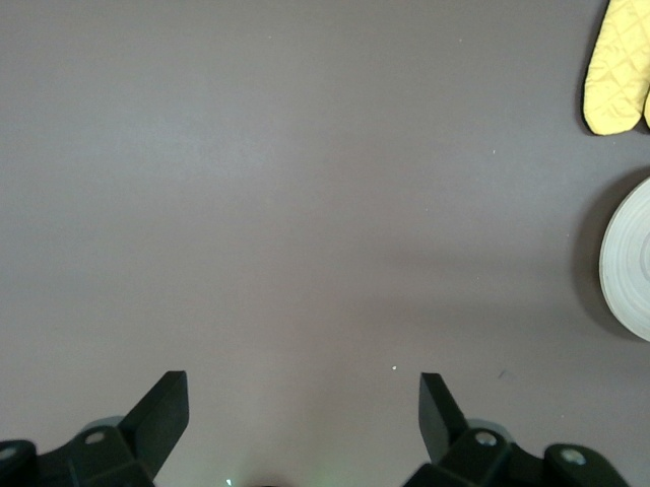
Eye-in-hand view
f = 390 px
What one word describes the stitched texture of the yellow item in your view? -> Quilted
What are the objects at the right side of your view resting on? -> They are resting on a plain grey surface.
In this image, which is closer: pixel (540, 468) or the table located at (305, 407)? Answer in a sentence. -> That would be pixel (540, 468).
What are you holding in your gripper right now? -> Nothing visible
